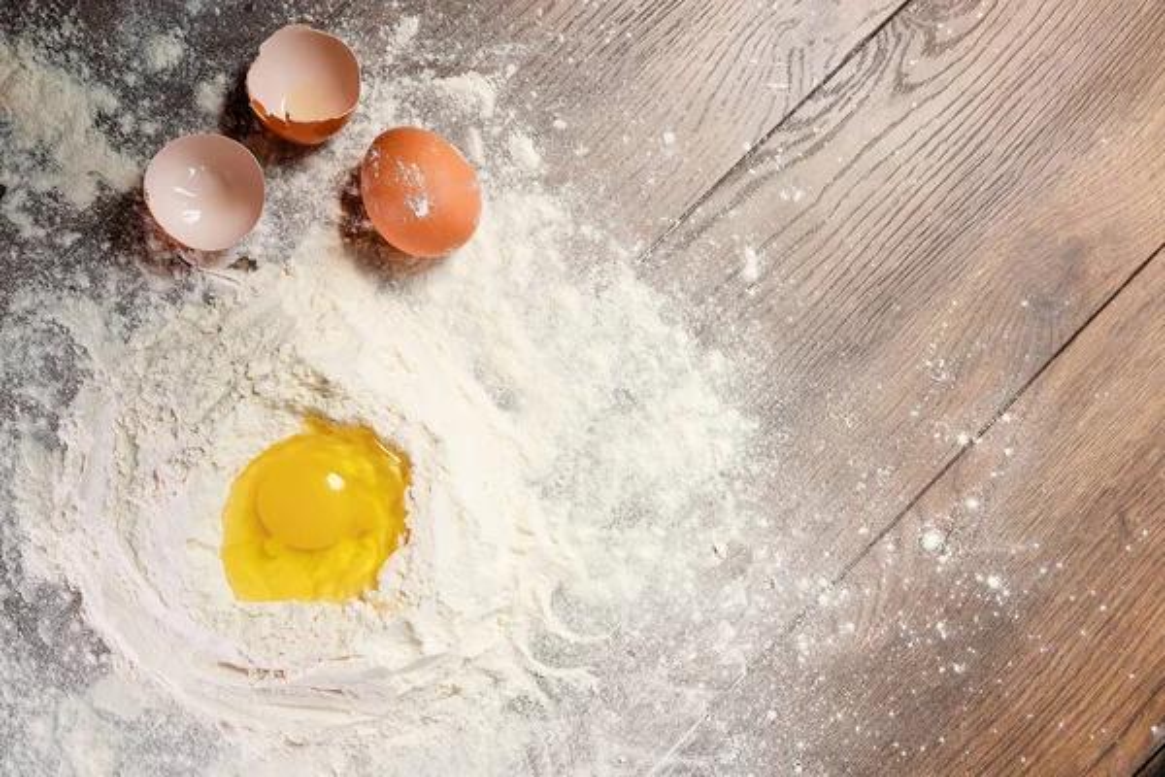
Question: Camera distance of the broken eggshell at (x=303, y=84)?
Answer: 509 millimeters.

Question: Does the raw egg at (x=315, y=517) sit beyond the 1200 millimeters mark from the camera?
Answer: No.

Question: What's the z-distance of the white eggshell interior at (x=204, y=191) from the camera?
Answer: 504 millimeters.

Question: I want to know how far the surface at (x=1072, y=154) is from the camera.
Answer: 557 millimeters.

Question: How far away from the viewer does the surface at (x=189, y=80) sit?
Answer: 519 millimeters.

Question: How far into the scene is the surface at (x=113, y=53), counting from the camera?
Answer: 516 millimeters.

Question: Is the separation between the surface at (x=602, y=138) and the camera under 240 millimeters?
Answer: No.

